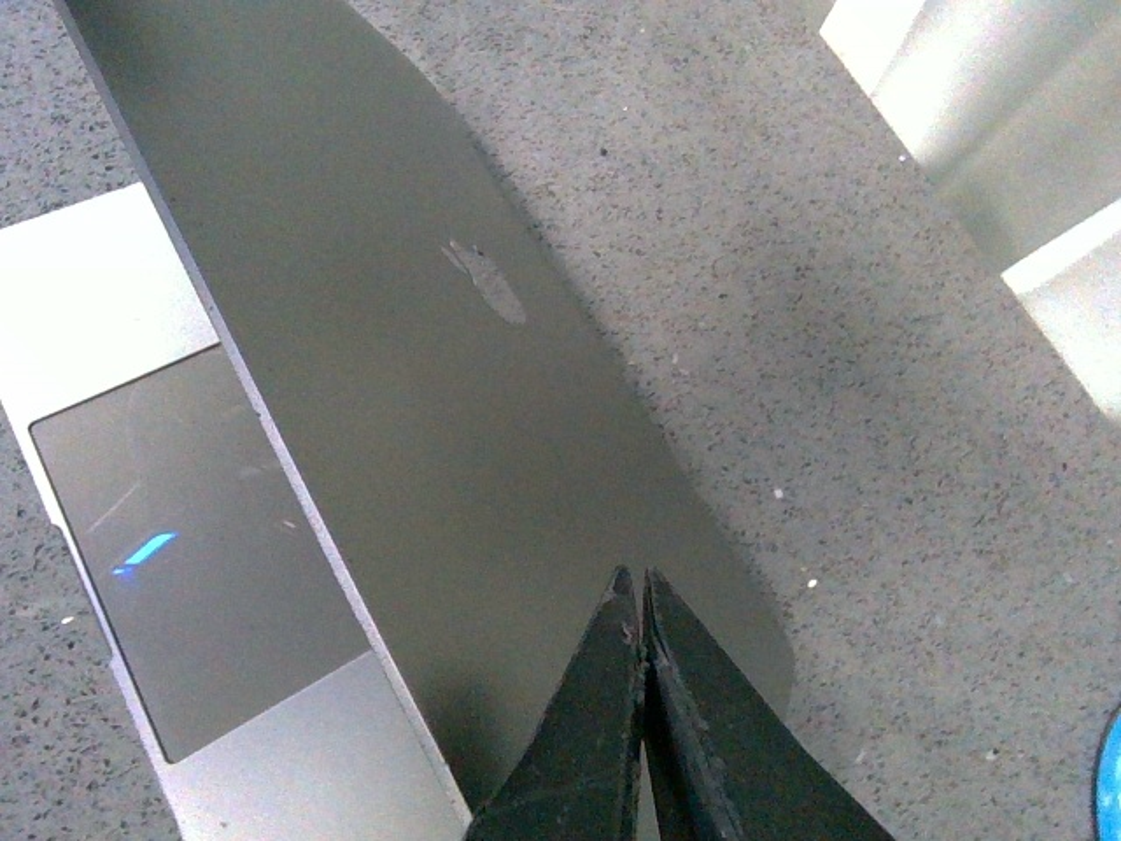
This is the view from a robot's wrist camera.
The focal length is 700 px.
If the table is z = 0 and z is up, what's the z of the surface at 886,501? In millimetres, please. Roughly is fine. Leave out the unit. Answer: 0
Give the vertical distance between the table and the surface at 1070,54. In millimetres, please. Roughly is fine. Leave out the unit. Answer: 70
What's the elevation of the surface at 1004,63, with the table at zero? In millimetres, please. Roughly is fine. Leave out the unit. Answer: 59
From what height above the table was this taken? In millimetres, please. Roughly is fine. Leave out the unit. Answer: 278
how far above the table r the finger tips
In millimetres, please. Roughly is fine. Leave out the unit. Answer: 179
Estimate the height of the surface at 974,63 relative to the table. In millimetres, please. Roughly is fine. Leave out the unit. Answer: 54
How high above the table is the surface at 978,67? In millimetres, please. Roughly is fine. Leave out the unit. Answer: 53
